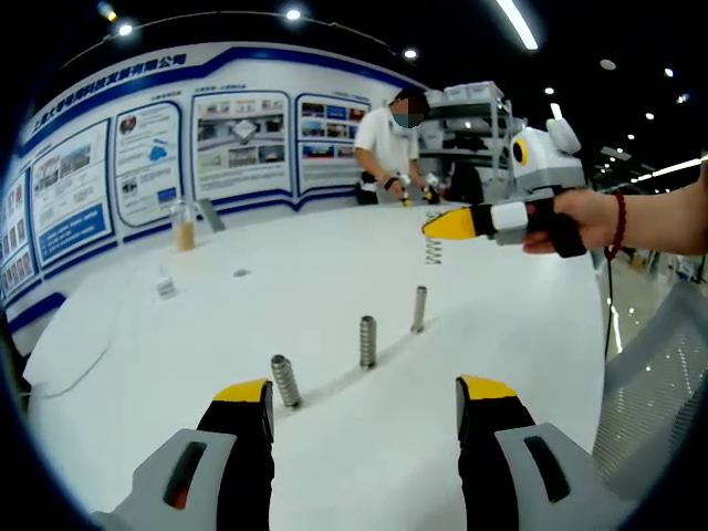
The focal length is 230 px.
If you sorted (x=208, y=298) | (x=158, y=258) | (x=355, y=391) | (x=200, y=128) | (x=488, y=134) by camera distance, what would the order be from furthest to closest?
(x=488, y=134), (x=200, y=128), (x=158, y=258), (x=208, y=298), (x=355, y=391)

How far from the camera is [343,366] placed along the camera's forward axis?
0.225m

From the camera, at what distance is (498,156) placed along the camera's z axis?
1.686m

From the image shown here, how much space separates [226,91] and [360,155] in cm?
150.3

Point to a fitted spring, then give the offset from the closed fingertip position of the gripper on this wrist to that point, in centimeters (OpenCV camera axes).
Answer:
(367, 340), offset (0.4, 0.4, 9.2)

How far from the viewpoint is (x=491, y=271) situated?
1.432ft

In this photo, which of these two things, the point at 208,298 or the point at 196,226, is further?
the point at 196,226

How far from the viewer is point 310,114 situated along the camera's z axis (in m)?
1.968

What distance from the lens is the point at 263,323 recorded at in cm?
29.3

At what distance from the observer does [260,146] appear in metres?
1.807

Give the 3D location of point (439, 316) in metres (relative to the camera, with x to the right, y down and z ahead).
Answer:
(0.108, 0.062, 0.301)

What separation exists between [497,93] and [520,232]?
8.525 feet

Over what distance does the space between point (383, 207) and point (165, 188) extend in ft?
5.933

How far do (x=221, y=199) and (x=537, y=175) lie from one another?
220.2 cm

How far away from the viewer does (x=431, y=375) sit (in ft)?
0.680

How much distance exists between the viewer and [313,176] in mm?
2266

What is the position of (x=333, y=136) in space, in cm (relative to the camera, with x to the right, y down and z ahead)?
(-28.3, -145.3, 222.6)

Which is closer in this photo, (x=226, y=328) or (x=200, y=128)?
(x=226, y=328)
